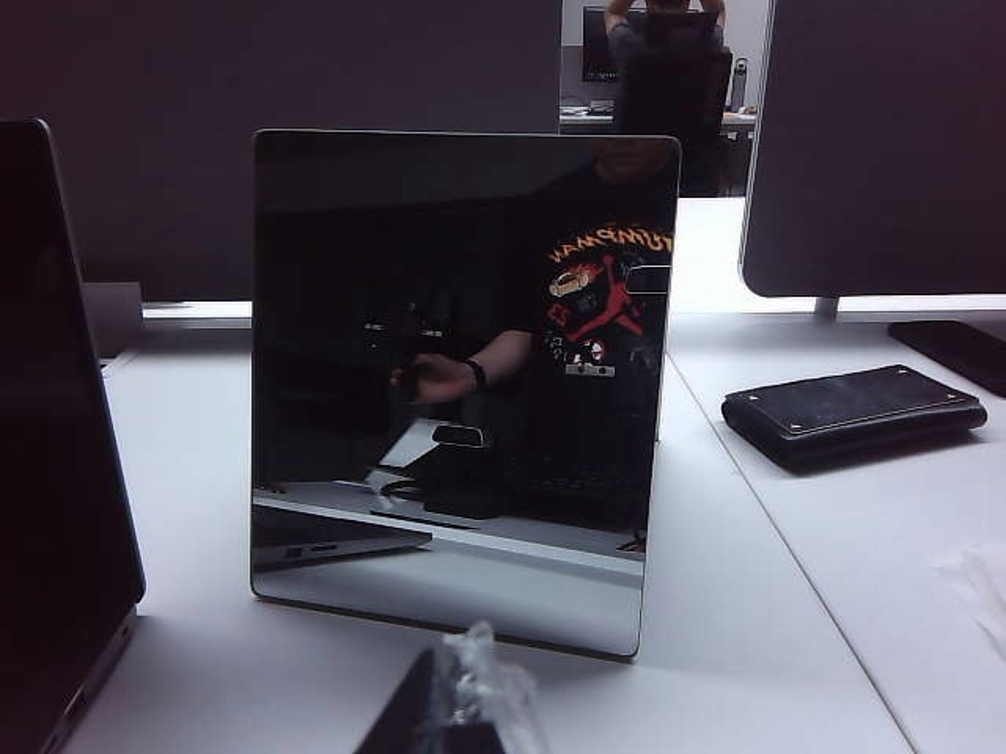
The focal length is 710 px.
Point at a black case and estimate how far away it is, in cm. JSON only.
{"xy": [852, 412], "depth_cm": 50.0}
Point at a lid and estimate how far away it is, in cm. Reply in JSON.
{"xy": [55, 395], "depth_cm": 29.2}
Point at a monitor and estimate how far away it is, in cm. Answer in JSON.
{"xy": [873, 142], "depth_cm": 69.6}
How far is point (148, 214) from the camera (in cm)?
71.7
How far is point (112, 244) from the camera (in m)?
0.728
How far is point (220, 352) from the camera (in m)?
0.684
